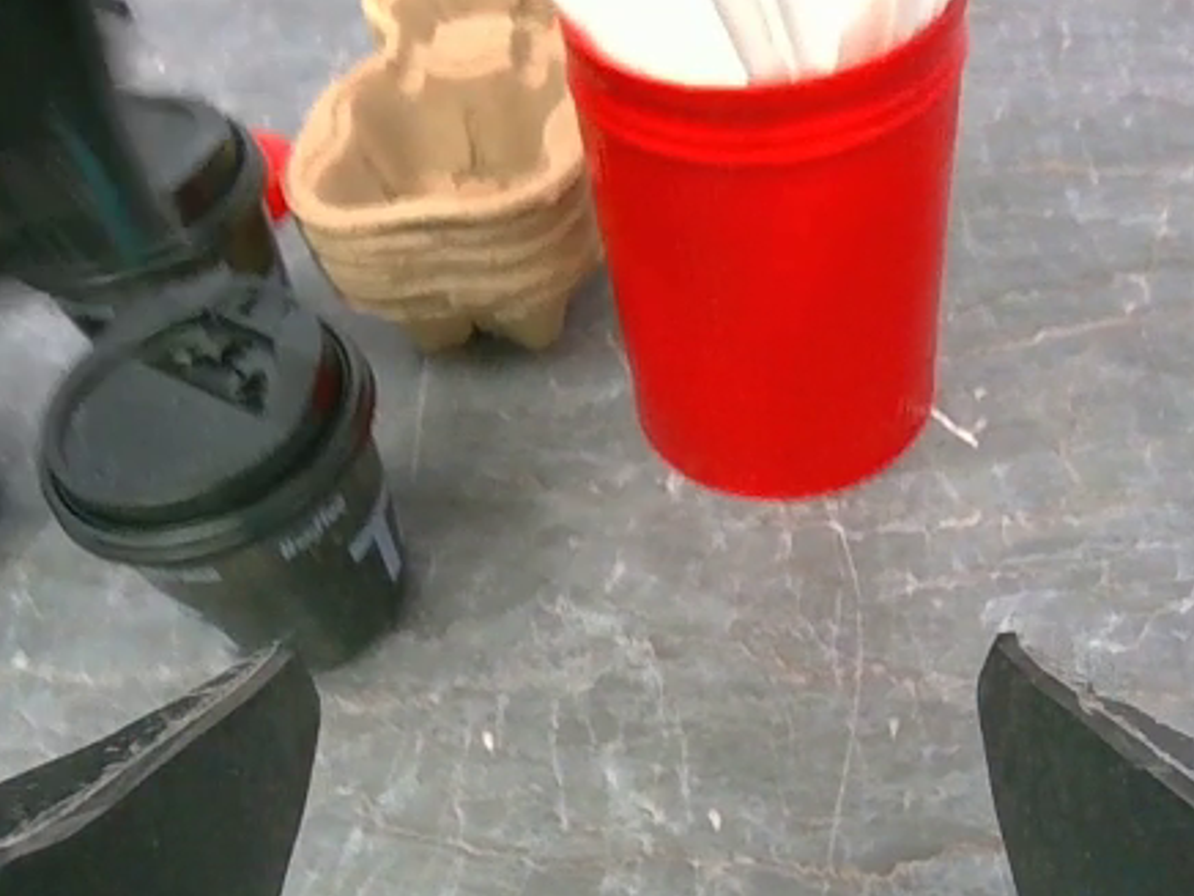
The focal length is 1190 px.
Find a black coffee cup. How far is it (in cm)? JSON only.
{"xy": [214, 480], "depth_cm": 29.0}
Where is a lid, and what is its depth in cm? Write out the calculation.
Pixel: (190, 412)
Opposite edges: (46, 472), (339, 363)
Apparent span = sqrt((339 - 46)^2 + (472 - 363)^2) = 313 px
True span ≈ 8.0 cm
Distance = focal length * true span / apparent span = 1190 * 8.0 / 313 = 30.4 cm
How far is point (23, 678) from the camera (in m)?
0.389
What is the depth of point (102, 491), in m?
0.295
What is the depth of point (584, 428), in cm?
42.4
